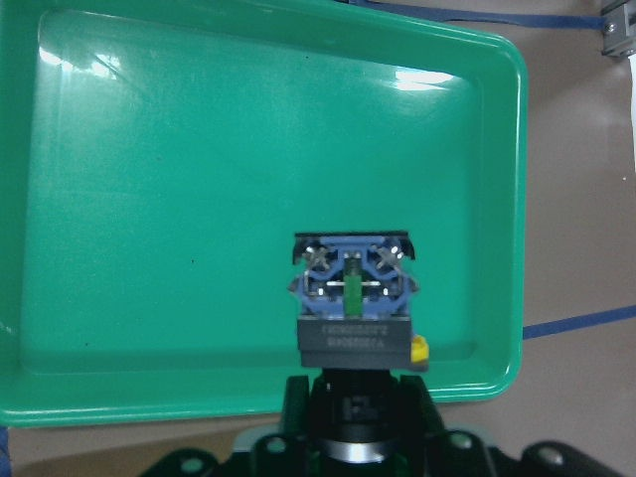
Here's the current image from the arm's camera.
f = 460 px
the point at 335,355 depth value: 13.6 centimetres
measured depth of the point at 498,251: 32.8 centimetres
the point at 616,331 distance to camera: 38.2 centimetres
